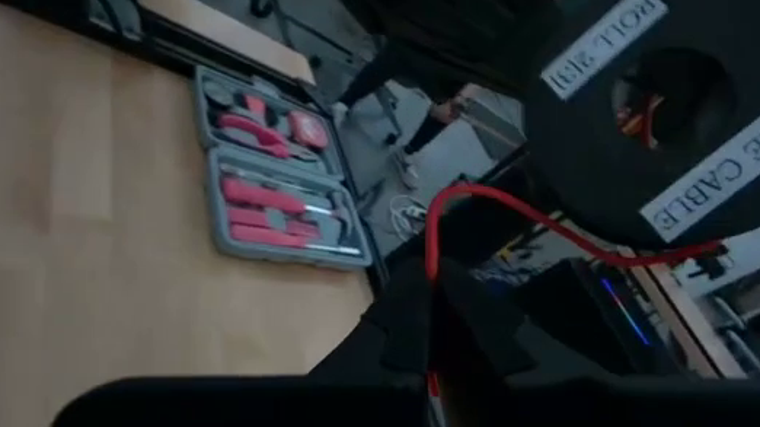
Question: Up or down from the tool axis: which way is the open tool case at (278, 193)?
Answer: Down.

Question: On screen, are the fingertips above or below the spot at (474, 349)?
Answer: Above.

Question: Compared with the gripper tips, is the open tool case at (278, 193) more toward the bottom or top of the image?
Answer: Top.

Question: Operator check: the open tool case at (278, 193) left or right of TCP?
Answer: Left.

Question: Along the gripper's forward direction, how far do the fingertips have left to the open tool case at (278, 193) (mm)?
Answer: About 408 millimeters.

